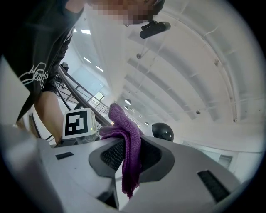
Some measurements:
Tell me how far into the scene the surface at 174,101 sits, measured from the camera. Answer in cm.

about 352.6 cm

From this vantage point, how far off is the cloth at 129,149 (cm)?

about 8.6 cm

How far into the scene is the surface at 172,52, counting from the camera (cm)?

about 156.8 cm

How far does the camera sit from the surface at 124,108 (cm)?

about 746.9 cm

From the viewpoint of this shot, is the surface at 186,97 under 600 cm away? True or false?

true

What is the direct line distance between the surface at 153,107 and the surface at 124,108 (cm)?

about 344.9 cm

